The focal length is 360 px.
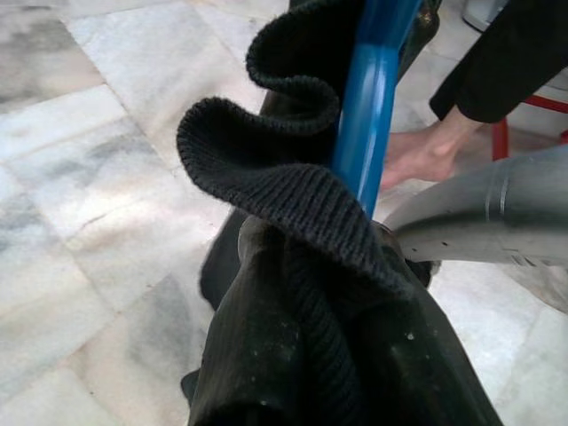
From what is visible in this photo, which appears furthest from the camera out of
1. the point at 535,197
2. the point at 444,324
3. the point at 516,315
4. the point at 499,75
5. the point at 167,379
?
the point at 516,315

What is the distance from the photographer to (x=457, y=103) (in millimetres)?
701

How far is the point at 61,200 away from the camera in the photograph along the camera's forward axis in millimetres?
784

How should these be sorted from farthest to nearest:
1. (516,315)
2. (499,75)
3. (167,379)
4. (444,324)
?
(516,315)
(167,379)
(499,75)
(444,324)

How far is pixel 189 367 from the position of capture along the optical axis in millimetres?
723

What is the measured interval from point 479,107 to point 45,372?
0.962m

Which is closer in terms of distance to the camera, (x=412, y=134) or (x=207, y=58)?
(x=412, y=134)

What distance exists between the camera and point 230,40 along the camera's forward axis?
0.994 meters

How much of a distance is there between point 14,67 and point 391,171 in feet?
3.119

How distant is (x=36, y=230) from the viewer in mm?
756

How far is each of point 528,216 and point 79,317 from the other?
0.778m

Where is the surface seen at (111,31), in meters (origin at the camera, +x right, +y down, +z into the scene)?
(-0.472, -0.482, 0.951)

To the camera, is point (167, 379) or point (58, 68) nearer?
point (167, 379)

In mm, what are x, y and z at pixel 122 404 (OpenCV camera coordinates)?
(-318, 367, 685)

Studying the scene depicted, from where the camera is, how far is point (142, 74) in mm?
920

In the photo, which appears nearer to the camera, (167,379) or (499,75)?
(499,75)

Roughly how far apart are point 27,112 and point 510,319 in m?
1.248

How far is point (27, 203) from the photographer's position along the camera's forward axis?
771 mm

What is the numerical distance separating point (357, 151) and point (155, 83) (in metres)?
0.967

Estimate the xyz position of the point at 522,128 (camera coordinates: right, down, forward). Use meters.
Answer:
(0.665, -0.240, 1.020)

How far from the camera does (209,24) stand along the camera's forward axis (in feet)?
3.286

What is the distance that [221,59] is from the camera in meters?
0.971

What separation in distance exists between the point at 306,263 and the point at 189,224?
2.567 feet
